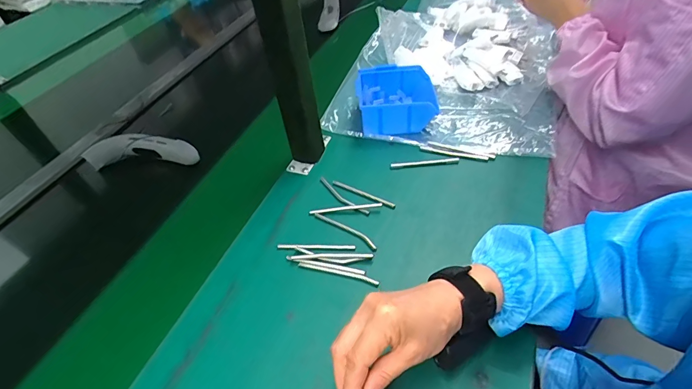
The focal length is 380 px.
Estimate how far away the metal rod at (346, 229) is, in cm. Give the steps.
Edges: (315, 213), (377, 249)
True size: about 9.9 cm
Size in the image = sqrt((377 - 315)^2 + (249 - 213)^2) = 72 px
Distance = focal length * true size / size in the image = 380 * 9.9 / 72 = 52.2 cm
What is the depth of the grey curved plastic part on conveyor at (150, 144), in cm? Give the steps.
Edges: (81, 154), (195, 148)
True size: about 20.1 cm
Size in the image = sqrt((195 - 81)^2 + (154 - 148)^2) = 114 px
Distance = focal length * true size / size in the image = 380 * 20.1 / 114 = 67.0 cm
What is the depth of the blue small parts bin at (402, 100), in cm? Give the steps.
Edges: (357, 96), (437, 97)
True size: about 14.3 cm
Size in the image = sqrt((437 - 357)^2 + (97 - 96)^2) = 80 px
Distance = focal length * true size / size in the image = 380 * 14.3 / 80 = 67.9 cm
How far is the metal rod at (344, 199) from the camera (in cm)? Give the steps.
Edges: (320, 179), (369, 215)
True size: about 9.1 cm
Size in the image = sqrt((369 - 320)^2 + (215 - 179)^2) = 61 px
Distance = focal length * true size / size in the image = 380 * 9.1 / 61 = 56.7 cm
